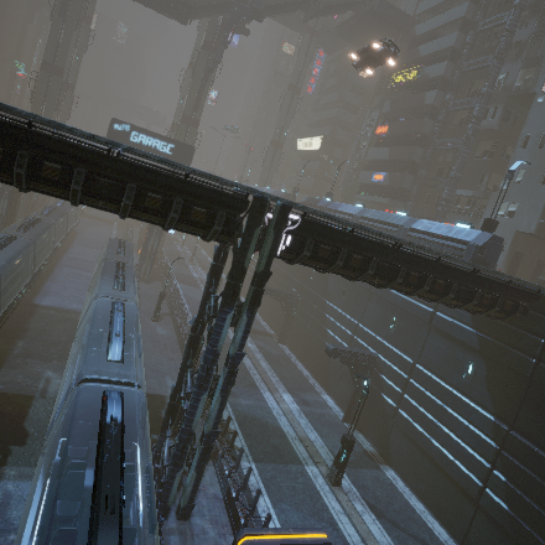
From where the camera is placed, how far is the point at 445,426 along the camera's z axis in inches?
809

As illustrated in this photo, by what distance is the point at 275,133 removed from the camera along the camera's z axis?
2465 inches

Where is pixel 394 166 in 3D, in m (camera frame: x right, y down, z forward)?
(13.79, -12.13, 44.82)

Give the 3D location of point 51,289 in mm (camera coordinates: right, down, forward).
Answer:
(-19674, 1417, 34869)

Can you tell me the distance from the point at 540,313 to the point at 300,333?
67.9 feet

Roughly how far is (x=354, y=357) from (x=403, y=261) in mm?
11820

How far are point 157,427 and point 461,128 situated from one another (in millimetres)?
39682

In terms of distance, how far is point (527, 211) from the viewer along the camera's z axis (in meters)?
32.4

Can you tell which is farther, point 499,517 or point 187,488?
point 499,517

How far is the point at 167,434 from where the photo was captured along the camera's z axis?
15776 mm

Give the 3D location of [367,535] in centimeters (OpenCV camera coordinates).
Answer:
(393, 1098, 1725)

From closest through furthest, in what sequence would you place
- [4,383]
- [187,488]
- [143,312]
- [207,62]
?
[187,488] < [4,383] < [143,312] < [207,62]

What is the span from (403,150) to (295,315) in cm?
2235

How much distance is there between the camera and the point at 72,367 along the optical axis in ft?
58.8

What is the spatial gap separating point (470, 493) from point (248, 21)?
48.3m

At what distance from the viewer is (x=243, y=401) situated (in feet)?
80.9

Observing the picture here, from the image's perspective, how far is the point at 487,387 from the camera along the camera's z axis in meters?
19.0

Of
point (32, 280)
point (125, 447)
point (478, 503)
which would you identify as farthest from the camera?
point (32, 280)

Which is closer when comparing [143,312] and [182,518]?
[182,518]

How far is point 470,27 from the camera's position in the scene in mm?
40512

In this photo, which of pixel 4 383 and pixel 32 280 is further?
pixel 32 280

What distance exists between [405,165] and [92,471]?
41.2 metres

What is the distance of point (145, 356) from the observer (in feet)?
85.9
